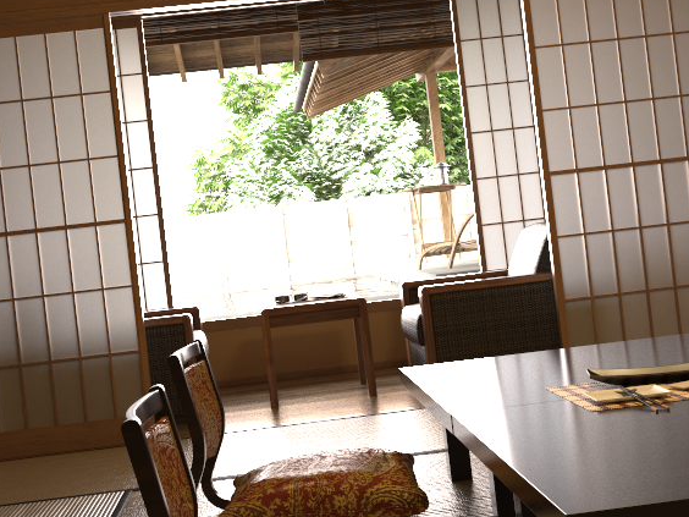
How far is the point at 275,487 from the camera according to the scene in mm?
2997

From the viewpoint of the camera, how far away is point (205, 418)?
3250 millimetres

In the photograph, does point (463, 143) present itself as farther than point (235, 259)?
Yes

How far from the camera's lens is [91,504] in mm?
3734

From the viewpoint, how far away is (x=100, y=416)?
765 centimetres

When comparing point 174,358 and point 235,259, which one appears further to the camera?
point 235,259

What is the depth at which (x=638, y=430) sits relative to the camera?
2.22 metres

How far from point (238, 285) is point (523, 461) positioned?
1070 cm

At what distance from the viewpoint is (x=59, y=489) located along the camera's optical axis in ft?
13.3

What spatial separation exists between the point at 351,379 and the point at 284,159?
1100 cm

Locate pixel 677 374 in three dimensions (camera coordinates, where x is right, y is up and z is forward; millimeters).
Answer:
(831, -289, 2727)

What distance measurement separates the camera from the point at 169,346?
5.22m

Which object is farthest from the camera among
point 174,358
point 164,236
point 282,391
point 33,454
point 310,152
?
point 310,152

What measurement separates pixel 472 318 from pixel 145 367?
5.24ft

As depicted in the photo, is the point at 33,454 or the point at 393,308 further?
the point at 393,308

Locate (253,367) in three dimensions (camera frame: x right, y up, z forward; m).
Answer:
(-0.55, -0.66, 6.58)

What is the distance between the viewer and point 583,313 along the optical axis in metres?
7.78

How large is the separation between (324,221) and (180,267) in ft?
5.78

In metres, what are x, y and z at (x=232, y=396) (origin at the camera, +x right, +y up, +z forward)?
(-0.63, -0.77, 6.07)

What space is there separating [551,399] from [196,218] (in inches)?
400

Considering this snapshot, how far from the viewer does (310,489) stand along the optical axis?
9.72 feet

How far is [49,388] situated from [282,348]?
6.90 feet

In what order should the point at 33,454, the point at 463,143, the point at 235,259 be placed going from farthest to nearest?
the point at 463,143 → the point at 235,259 → the point at 33,454
